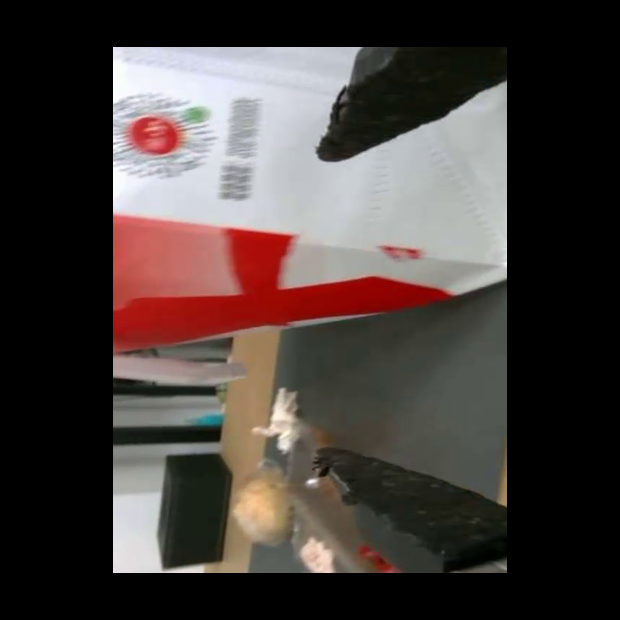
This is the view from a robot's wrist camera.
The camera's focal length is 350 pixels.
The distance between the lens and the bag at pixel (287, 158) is eight inches.
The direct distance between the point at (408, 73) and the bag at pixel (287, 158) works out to five inches.
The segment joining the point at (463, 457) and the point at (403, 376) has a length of four inches.
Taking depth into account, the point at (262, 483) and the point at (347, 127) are nineteen inches apart.
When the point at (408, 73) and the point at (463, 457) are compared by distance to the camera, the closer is the point at (408, 73).
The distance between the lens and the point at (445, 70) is three inches.
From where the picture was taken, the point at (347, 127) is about four inches away.
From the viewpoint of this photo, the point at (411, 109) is four inches away.
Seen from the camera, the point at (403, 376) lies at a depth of fourteen inches.
